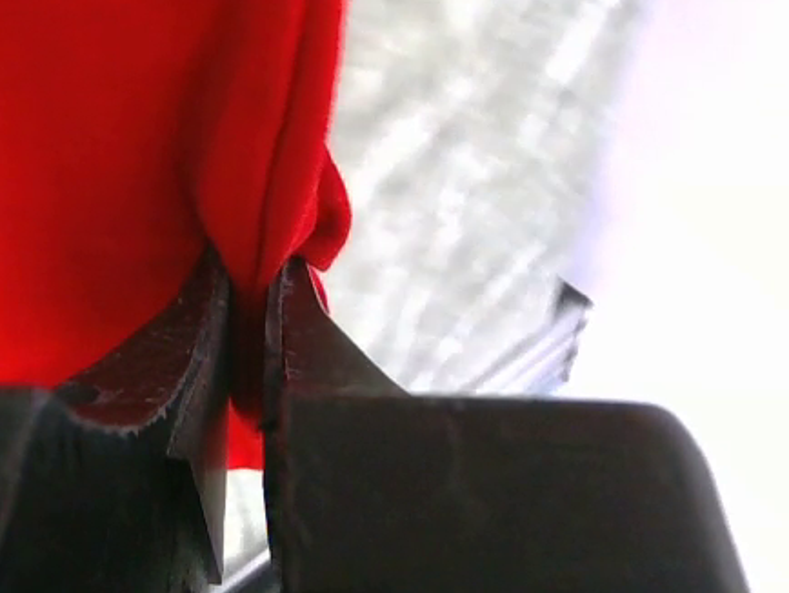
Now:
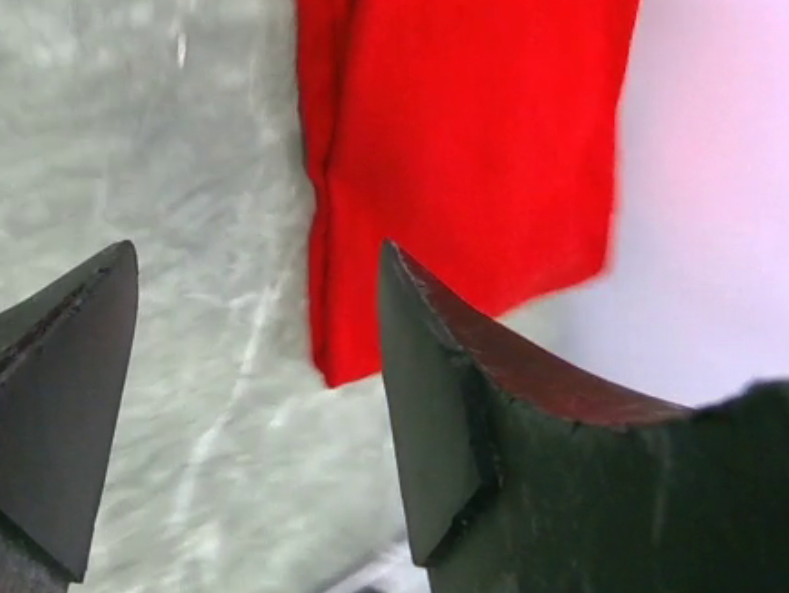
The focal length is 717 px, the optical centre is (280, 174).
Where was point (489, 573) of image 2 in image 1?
on the gripper
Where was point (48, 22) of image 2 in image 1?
out of view
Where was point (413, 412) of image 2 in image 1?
on the gripper
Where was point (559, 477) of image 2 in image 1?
on the gripper
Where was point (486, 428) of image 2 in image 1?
on the gripper
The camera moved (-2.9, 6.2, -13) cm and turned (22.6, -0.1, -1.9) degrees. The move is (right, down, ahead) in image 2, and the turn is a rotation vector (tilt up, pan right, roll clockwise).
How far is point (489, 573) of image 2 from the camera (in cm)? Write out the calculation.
Same point in image 1: it moves with the camera, so can't triangulate
Depth by eye ≈ 7.2 cm
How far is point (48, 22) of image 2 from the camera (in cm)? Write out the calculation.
Same point in image 1: out of view, so can't triangulate
Depth by eye ≈ 22.6 cm
